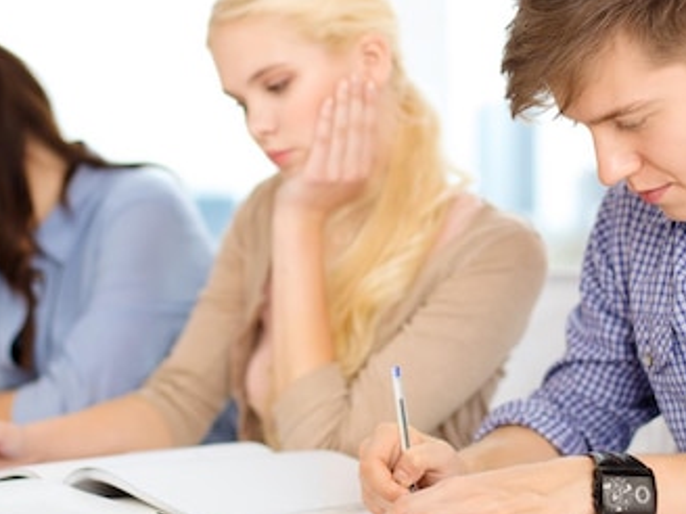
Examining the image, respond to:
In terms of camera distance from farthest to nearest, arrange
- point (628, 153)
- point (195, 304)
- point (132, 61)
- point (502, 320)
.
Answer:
point (132, 61)
point (195, 304)
point (502, 320)
point (628, 153)

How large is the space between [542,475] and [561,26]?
1.29 ft

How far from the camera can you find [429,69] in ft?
9.43

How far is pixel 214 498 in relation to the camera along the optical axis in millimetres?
1321

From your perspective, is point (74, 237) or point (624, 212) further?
point (74, 237)

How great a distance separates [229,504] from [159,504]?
0.20ft

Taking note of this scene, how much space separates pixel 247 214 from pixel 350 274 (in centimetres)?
27

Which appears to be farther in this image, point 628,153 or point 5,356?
point 5,356

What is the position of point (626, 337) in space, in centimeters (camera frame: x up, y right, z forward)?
(-8, 29, 155)

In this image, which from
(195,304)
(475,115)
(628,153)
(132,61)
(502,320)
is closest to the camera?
(628,153)

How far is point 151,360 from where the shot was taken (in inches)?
88.3

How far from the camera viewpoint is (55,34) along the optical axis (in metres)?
3.43

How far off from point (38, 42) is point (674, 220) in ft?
7.60

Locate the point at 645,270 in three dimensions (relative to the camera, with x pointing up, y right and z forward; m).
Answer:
(-0.01, 0.30, 1.48)

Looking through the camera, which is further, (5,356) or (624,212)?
(5,356)

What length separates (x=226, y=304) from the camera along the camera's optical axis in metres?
2.10

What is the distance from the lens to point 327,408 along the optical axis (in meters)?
1.77

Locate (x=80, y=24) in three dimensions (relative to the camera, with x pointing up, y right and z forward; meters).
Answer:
(0.54, -0.60, 3.41)

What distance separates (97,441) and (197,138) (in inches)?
55.0

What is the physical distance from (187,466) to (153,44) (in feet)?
6.56

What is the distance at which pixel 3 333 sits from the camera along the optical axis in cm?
237

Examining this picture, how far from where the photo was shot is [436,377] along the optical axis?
175 cm

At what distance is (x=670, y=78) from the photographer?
127 centimetres
